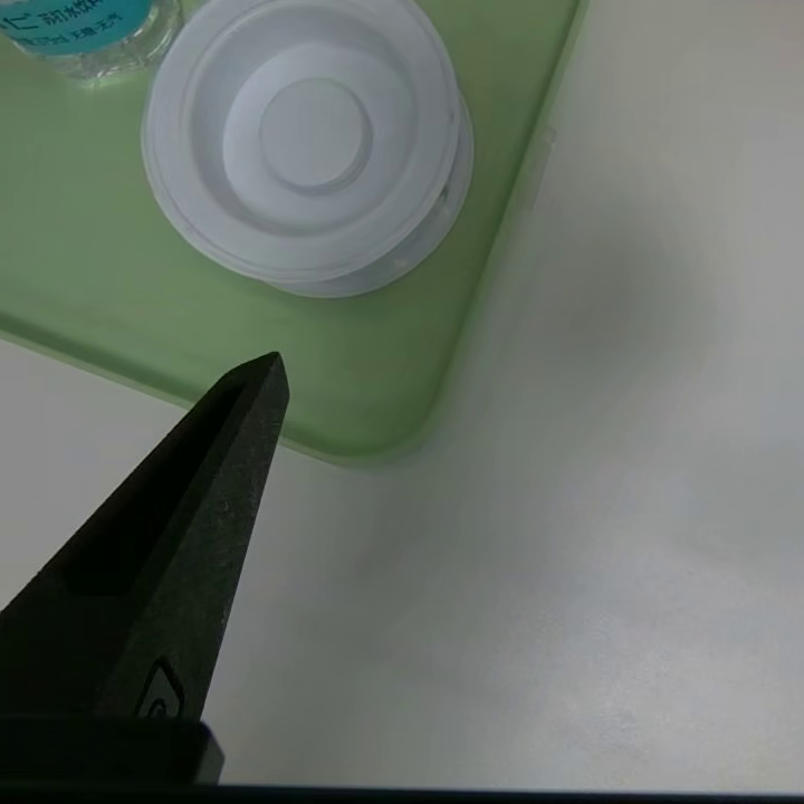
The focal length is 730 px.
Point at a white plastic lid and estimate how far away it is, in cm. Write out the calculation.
Pixel: (306, 104)
Edges: (142, 142), (457, 142)
Span in the image = 457 − 142 = 315 px
Physical span ≈ 10.4 cm
Depth = focal length × physical span ÷ span in the image = 730 × 10.4 ÷ 315 = 24.1 cm
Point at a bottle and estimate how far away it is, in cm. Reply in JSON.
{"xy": [97, 37], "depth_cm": 24.8}
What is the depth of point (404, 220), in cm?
23.1
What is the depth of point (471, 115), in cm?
26.4
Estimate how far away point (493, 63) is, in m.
0.264
